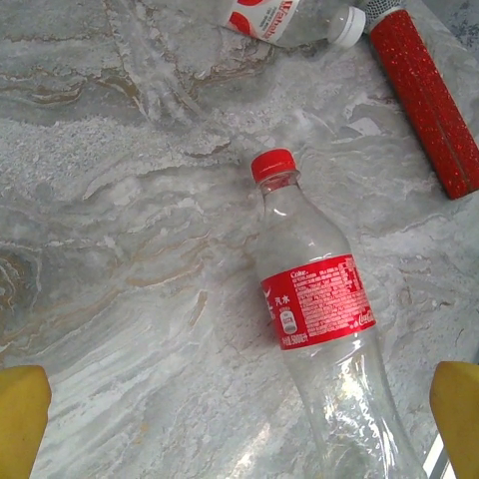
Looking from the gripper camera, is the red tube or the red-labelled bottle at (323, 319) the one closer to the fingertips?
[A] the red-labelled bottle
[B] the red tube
A
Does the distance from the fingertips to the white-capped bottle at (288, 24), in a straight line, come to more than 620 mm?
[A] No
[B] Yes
A
